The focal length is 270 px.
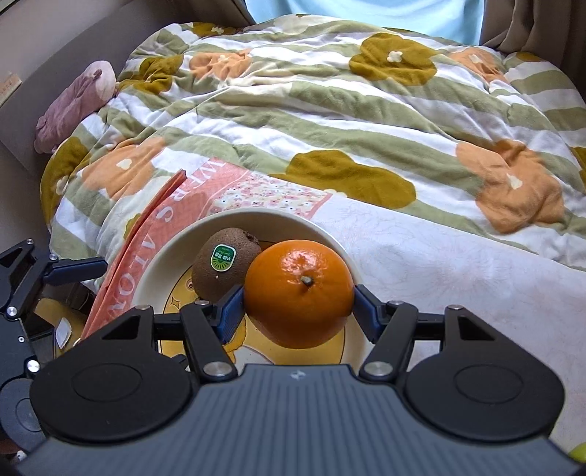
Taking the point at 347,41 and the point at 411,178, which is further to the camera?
the point at 347,41

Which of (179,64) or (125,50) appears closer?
(179,64)

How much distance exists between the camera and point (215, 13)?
1048 mm

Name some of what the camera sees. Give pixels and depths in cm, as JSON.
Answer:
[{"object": "bed", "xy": [457, 264], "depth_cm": 21.1}, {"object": "orange", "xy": [299, 293], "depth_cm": 11.7}, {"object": "plate", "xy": [164, 256], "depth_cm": 22.9}]

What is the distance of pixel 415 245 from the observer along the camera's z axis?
230mm

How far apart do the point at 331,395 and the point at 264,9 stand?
1586 millimetres

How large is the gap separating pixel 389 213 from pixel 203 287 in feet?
0.645

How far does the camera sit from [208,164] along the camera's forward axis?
0.351 m

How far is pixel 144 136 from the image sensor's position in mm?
723

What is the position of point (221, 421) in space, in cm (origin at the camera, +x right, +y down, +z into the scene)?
(-1.4, 3.7, 4.0)

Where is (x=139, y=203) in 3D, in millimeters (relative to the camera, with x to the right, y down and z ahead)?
(-378, -53, 583)

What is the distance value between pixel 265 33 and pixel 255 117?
0.577 metres

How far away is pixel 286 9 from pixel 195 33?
48.7 cm

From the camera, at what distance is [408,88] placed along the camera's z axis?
0.588m

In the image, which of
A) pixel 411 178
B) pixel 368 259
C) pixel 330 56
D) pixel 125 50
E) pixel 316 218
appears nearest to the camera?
pixel 368 259

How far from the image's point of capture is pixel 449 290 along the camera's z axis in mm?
201

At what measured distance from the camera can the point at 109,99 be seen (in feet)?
2.434

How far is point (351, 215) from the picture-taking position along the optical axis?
26.7 centimetres
